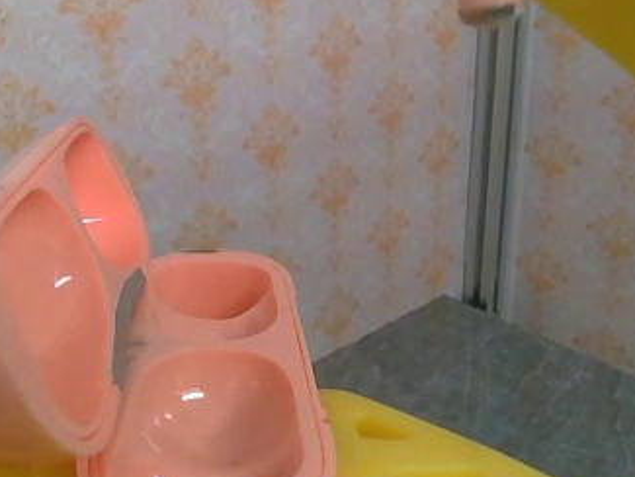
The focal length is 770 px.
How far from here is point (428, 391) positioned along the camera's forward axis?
69.0cm

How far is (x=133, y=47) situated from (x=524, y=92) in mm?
417

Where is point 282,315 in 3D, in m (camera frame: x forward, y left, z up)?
(0.091, 0.004, -0.009)

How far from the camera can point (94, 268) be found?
0.084 metres

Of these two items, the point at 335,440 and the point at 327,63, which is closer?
the point at 335,440

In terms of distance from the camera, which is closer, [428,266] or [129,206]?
[129,206]

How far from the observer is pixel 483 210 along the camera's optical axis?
82.0 centimetres

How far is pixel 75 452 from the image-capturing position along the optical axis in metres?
0.062

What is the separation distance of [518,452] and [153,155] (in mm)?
353

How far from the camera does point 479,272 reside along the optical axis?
0.851 m

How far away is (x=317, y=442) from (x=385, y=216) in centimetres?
67.3

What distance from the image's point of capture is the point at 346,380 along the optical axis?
2.299 ft

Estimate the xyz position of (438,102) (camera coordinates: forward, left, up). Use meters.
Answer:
(0.743, -0.113, 0.130)

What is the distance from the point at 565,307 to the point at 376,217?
0.226 metres

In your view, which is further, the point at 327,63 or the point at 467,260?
the point at 467,260

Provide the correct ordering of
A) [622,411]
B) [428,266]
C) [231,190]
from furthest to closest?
[428,266], [622,411], [231,190]

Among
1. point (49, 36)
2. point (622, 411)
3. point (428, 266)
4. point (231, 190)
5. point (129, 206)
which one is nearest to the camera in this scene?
point (129, 206)

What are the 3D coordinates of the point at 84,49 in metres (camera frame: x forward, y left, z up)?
(0.469, 0.148, 0.120)

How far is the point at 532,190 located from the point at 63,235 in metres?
0.759

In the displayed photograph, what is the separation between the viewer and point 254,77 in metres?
0.576

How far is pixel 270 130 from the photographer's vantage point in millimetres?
604

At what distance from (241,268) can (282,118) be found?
1.685 feet

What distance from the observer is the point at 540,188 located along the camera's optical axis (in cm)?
79.3
